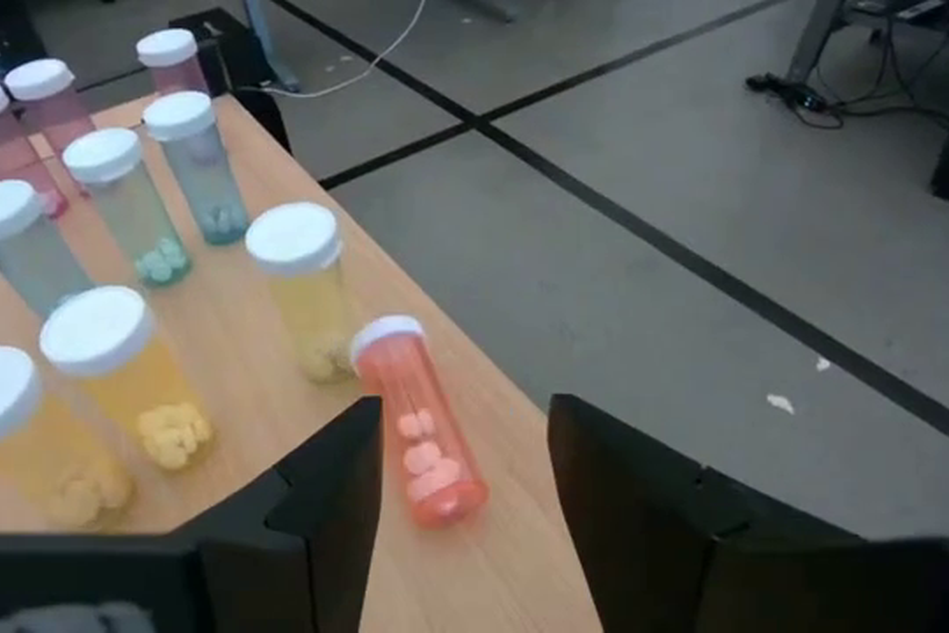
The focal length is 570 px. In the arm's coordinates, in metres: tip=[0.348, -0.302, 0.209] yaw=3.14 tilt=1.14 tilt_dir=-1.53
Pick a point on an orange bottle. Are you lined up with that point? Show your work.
Orange bottle: pixel (445, 486)
Where the gripper would land, going straight down: (471, 564)
Error right in the image ~ -0.006 m
Error up in the image ~ 0.018 m
Image right, in the arm's axes = (cos(yaw), sin(yaw)) = (cos(3.14), sin(3.14)) = (-1.000, 0.002)
Image up, in the arm's axes = (-sin(yaw), cos(yaw)) = (-0.002, -1.000)
Move = error right * image right + error up * image up = -0.006 * (-1.000, 0.002) + 0.018 * (-0.002, -1.000) = (0.006, -0.018) m
New position = tip + move = (0.348, -0.302) + (0.006, -0.018) = (0.354, -0.320) m
Distance to move = sqrt(0.006**2 + (-0.018)**2) = 0.019 m
Lined up (within 0.02 m)? 0.019 < 0.02, so yes
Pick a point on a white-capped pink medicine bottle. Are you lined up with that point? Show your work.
White-capped pink medicine bottle: pixel (43, 80)
Where the gripper would land, going straight down: (471, 564)
Error right in the image ~ -0.176 m
Error up in the image ~ 0.190 m
Image right, in the arm's axes = (cos(yaw), sin(yaw)) = (cos(3.14), sin(3.14)) = (-1.000, 0.002)
Image up, in the arm's axes = (-sin(yaw), cos(yaw)) = (-0.002, -1.000)
Move = error right * image right + error up * image up = -0.176 * (-1.000, 0.002) + 0.190 * (-0.002, -1.000) = (0.176, -0.190) m
New position = tip + move = (0.348, -0.302) + (0.176, -0.190) = (0.524, -0.492) m
Distance to move = sqrt(0.176**2 + (-0.190)**2) = 0.259 m
Lined up (within 0.02 m)? 0.259 >= 0.02, so no
